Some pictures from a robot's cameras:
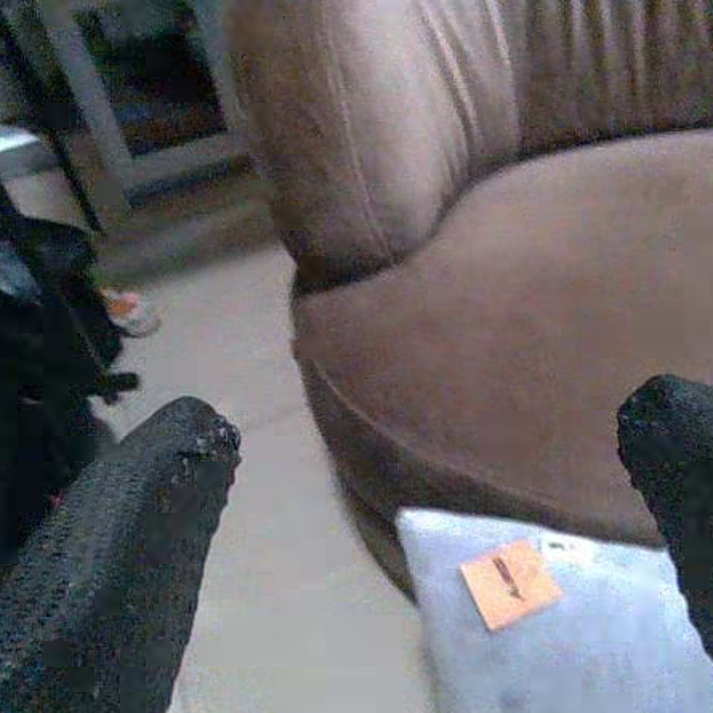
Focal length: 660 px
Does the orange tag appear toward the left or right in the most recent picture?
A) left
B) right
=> B) right
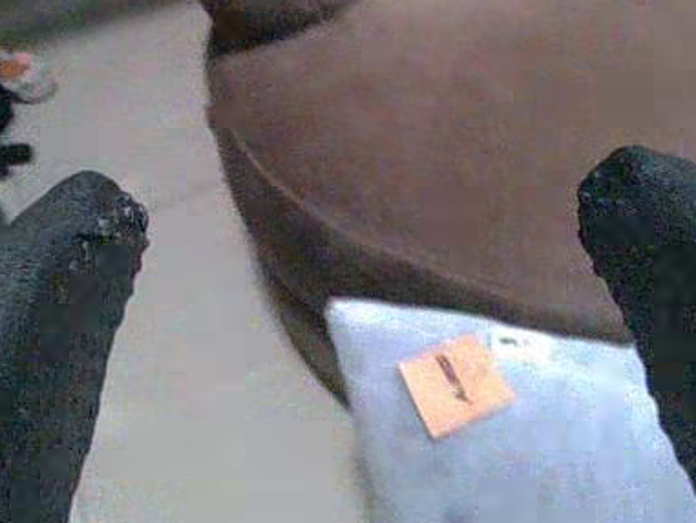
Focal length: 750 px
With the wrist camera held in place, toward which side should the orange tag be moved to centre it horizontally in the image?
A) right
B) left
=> B) left
